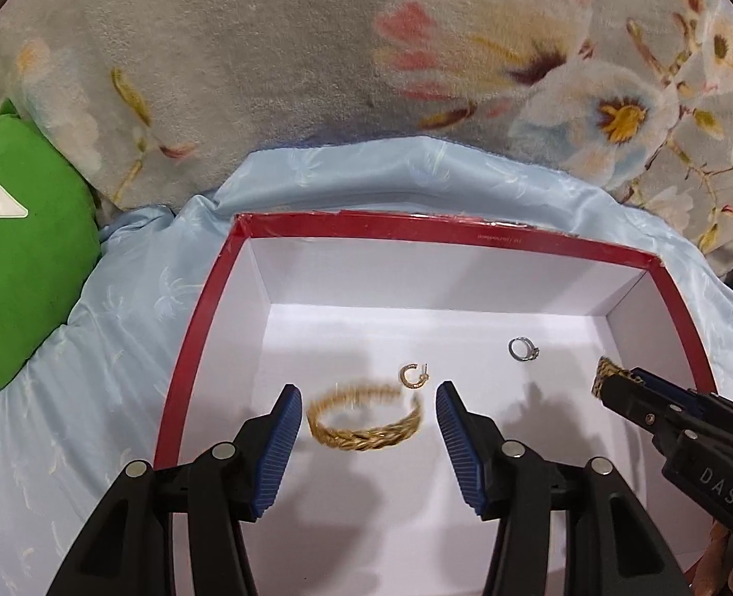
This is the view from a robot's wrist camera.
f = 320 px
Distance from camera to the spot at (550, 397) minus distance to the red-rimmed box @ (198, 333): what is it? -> Just about 6.7 centimetres.
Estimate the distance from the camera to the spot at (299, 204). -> Depth: 25.7 centimetres.
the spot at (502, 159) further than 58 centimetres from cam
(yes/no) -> no
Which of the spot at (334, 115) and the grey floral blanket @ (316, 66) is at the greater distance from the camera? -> The spot at (334, 115) sits farther back.
